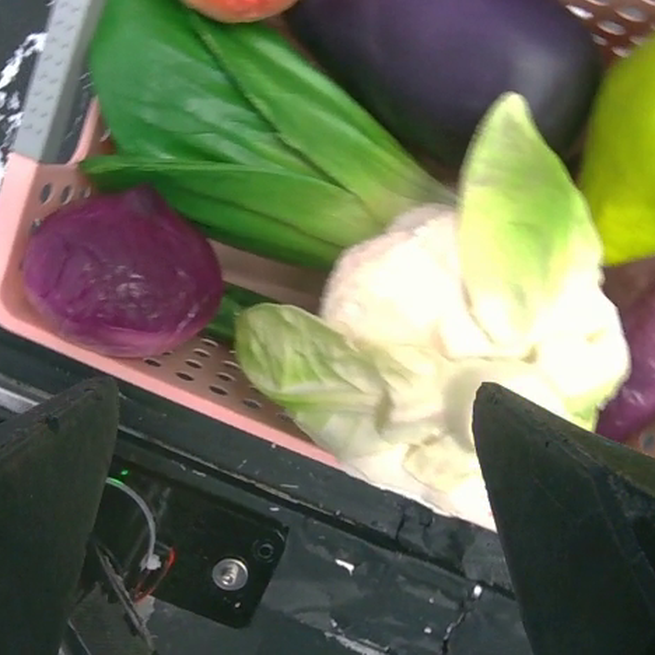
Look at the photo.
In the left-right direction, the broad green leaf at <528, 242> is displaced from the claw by three inches to the right.
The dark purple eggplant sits nine inches from the camera.
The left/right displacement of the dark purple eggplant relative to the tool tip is two inches to the right.
